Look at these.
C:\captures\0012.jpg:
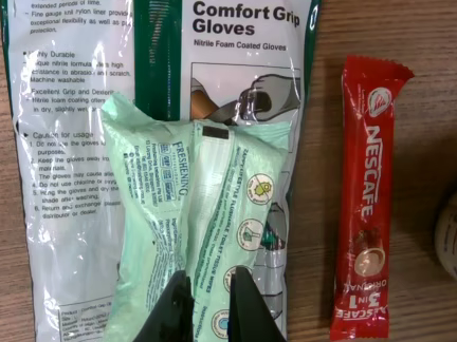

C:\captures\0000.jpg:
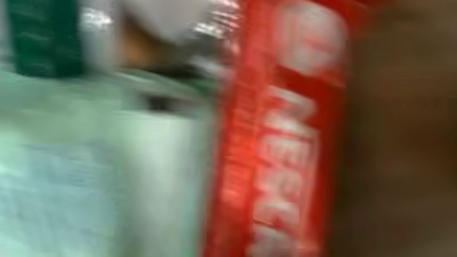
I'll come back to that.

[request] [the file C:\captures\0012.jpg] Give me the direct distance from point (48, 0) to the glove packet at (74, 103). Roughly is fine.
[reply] 4 cm
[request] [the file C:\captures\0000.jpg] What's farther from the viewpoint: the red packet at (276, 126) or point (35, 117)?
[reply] It's point (35, 117).
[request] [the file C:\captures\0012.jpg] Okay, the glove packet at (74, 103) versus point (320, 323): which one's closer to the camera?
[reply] It looks like the glove packet at (74, 103) is nearer.
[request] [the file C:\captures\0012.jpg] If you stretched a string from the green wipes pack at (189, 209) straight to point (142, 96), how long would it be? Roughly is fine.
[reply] Roughly 5 cm.
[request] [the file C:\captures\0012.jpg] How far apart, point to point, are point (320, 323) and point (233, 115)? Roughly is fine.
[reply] 13 cm or so.
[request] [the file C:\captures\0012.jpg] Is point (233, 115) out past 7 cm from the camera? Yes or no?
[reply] yes
